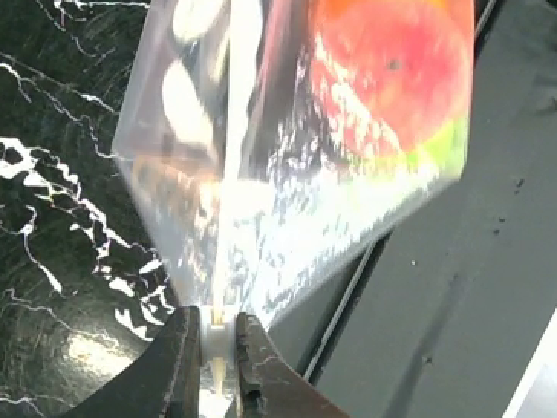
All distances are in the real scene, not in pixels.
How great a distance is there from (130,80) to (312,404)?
27.7 centimetres

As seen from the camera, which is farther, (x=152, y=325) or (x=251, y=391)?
(x=152, y=325)

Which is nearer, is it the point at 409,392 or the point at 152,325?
the point at 152,325

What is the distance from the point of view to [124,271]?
330mm

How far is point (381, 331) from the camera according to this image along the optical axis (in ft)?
1.184

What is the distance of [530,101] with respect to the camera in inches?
14.82

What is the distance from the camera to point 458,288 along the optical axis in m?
0.369

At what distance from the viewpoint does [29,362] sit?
0.320 meters

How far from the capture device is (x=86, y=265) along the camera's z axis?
326 millimetres

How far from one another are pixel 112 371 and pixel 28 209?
103 millimetres

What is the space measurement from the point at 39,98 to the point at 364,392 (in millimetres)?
253

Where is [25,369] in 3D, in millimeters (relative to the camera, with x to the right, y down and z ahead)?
(-142, 90, 319)

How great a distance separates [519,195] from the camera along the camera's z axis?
37.6cm

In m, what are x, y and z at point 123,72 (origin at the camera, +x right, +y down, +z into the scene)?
(-0.086, -0.075, 0.328)

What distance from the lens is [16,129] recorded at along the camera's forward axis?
316 mm

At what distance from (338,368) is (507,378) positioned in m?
0.109
